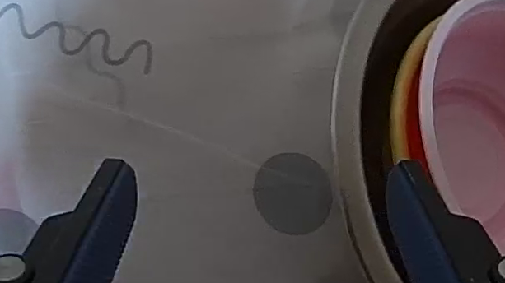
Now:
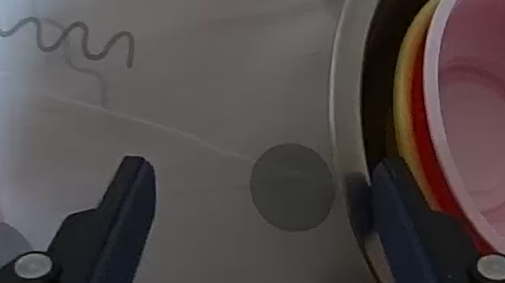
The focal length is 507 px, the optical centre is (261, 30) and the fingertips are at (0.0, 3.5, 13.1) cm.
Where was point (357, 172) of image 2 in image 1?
[354, 182]
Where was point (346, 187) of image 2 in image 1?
[343, 196]
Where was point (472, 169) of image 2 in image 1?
[463, 184]
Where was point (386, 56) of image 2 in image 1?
[385, 76]
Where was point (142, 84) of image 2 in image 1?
[158, 90]
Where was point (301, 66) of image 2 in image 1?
[305, 81]
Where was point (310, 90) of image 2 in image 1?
[314, 103]
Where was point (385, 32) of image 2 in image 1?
[385, 53]
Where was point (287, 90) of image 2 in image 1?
[292, 104]
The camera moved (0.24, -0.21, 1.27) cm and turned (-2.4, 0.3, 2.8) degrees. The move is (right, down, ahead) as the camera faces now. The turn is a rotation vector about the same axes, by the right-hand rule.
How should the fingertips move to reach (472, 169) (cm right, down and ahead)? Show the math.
Same point in image 1: (463, 184)
Lens distortion: too large to triangulate
Depth by eye ≈ 16.7 cm
Right of the camera ≈ 7.6 cm
Down from the camera ≈ 5.0 cm
From the fingertips = (right, down, depth) − fingertips = (7.6, 5.0, 16.7) − (0.0, 3.5, 13.1) = (7.6, 1.5, 3.6) cm
Is that point where the fingertips would close? no
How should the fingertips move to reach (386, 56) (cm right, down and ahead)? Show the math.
Same point in image 1: (385, 76)
Lens distortion: too large to triangulate
Depth by eye ≈ 13.8 cm
Right of the camera = (x − centre x) × depth / focal length = (386 − 261) × 13.8 / 507 = 3.4 cm
Down from the camera = (y − centre y) × depth / focal length = (56 − 30) × 13.8 / 507 = 0.7 cm
From the fingertips = (right, down, depth) − fingertips = (3.4, 0.7, 13.8) − (0.0, 3.5, 13.1) = (3.4, -2.8, 0.7) cm
Is that point where the fingertips would close? no
